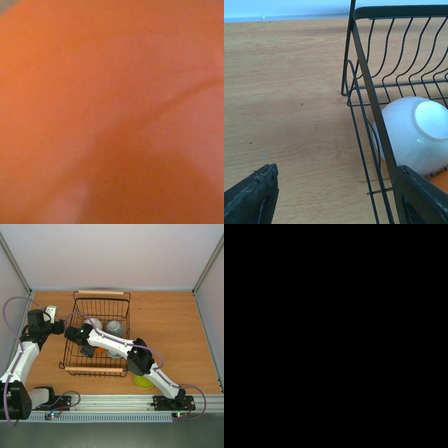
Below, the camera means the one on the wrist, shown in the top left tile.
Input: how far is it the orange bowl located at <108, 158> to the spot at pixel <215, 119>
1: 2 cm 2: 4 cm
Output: 1
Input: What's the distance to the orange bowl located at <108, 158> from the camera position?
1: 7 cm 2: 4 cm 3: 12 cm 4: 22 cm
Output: 1
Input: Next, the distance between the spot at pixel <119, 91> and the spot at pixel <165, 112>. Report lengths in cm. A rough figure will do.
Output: 1 cm
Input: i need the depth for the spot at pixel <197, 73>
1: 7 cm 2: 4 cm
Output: 1
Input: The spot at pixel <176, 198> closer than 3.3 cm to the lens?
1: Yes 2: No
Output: 2
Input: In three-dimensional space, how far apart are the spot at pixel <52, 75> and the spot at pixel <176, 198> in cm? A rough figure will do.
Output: 3 cm
